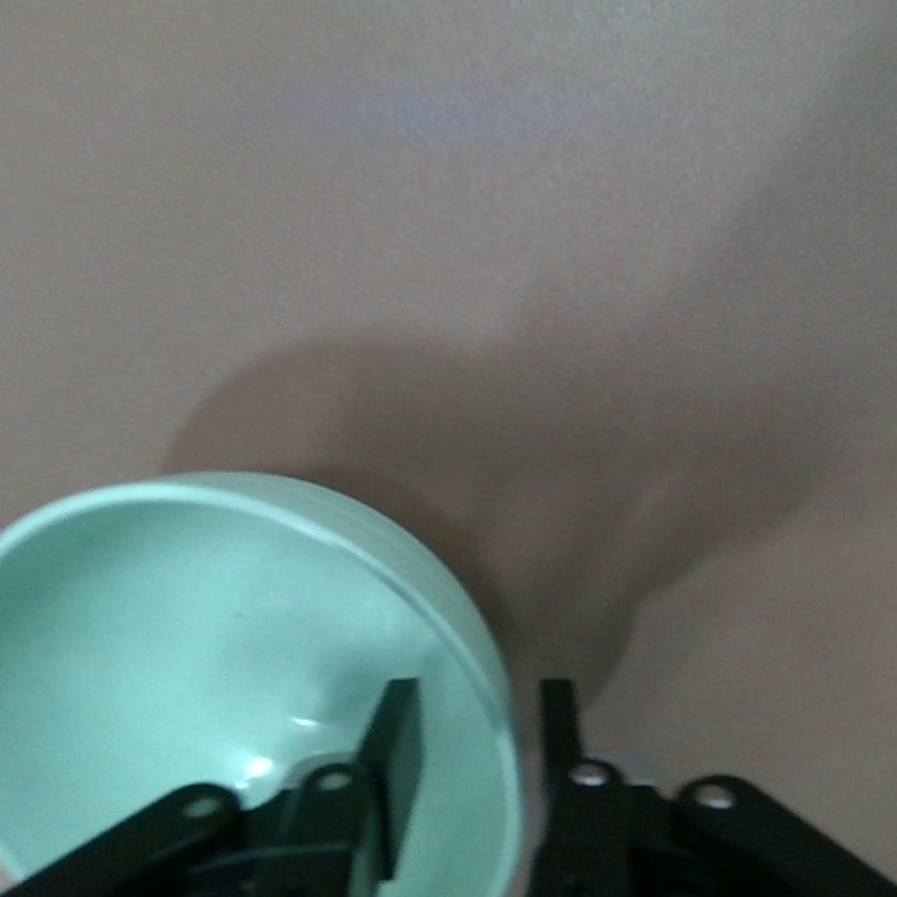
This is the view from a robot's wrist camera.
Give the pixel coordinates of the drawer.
Not in frame.

Give me the in-plane correction for aiming the gripper at the bowl at (206, 654). [cm] Digits only. Positive means right and down.
-7.3, -0.4

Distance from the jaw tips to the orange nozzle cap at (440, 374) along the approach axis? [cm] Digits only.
Not found.

